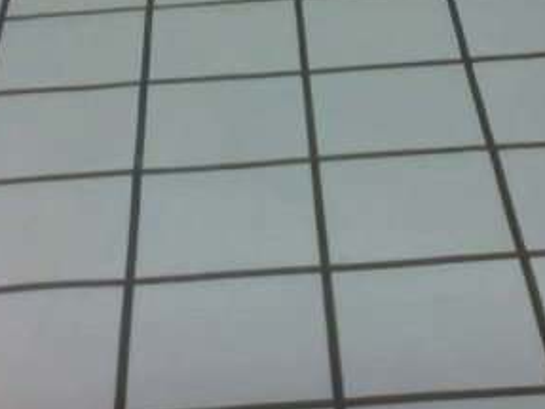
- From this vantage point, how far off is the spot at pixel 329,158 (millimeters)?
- 324 mm.
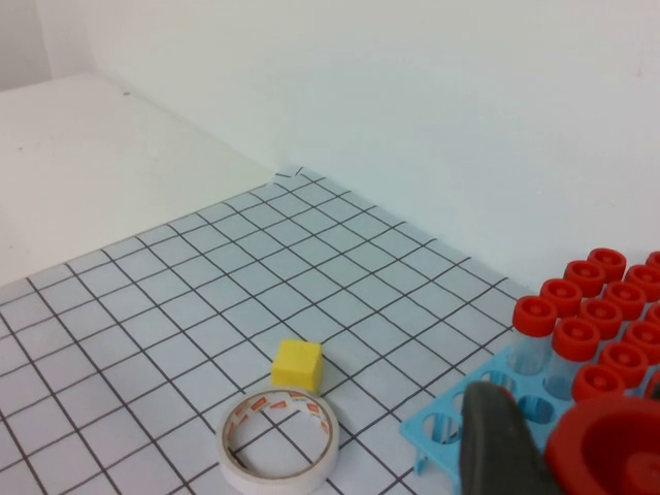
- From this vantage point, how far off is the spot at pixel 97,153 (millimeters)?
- 887 mm.
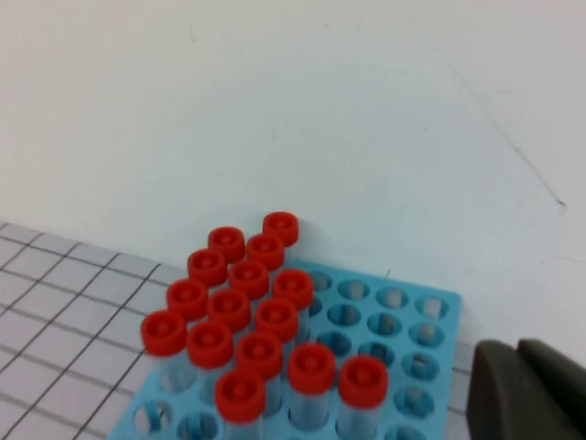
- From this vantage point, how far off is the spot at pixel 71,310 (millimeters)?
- 509 mm.
